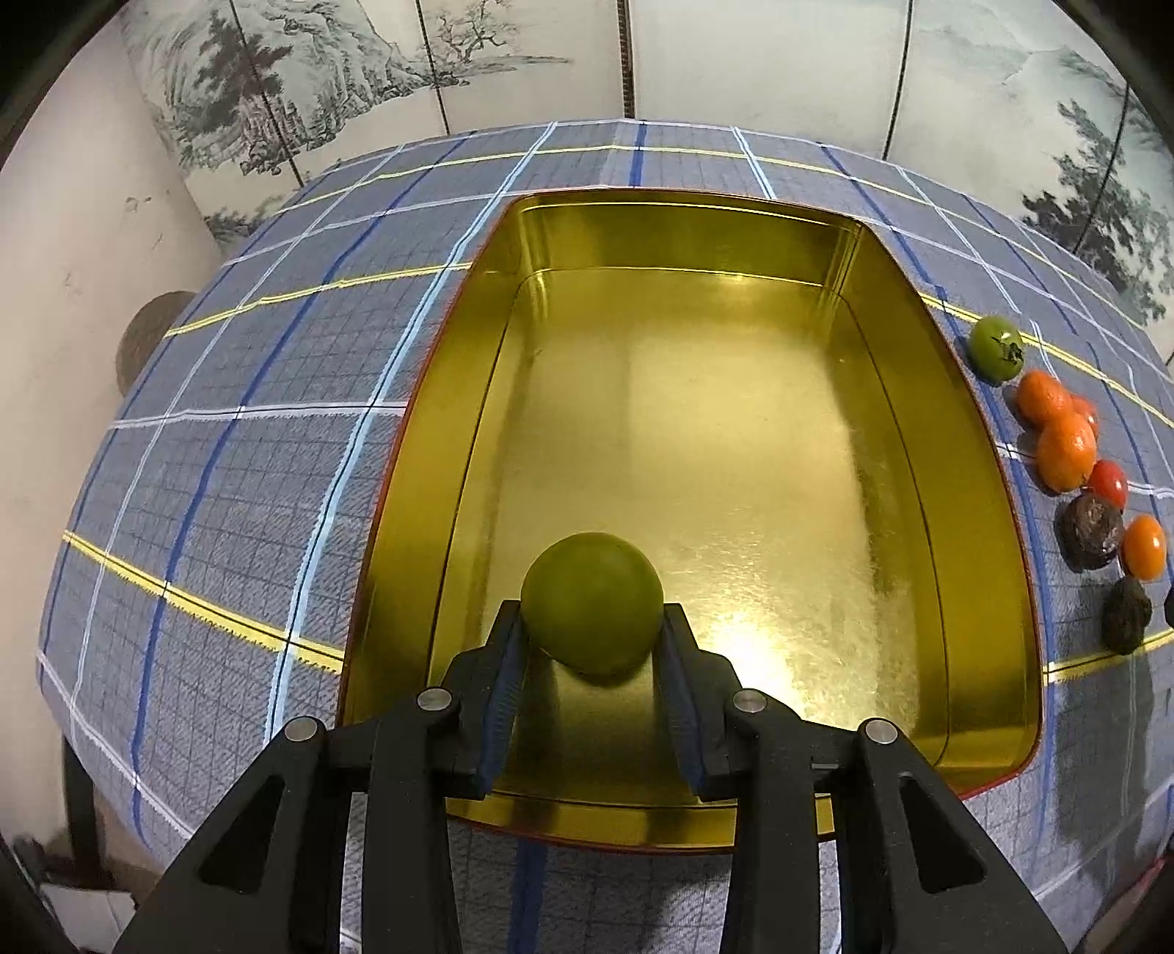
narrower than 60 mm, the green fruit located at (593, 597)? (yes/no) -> Yes
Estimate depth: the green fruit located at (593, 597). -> That's 100 mm.
